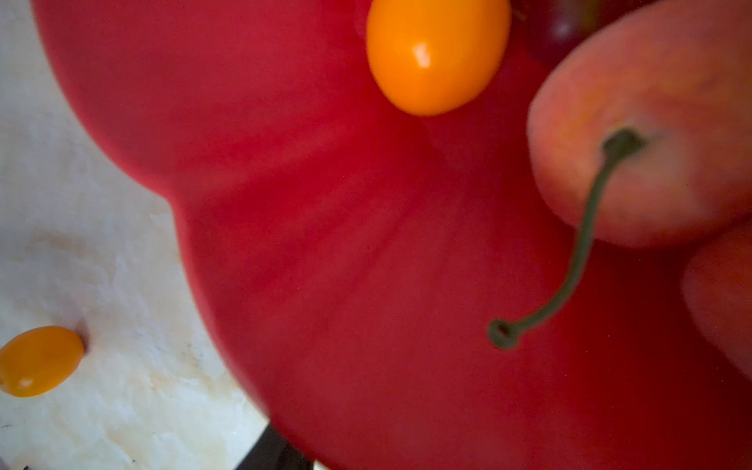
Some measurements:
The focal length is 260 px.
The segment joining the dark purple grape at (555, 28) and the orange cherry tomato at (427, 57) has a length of 3.1 centimetres.
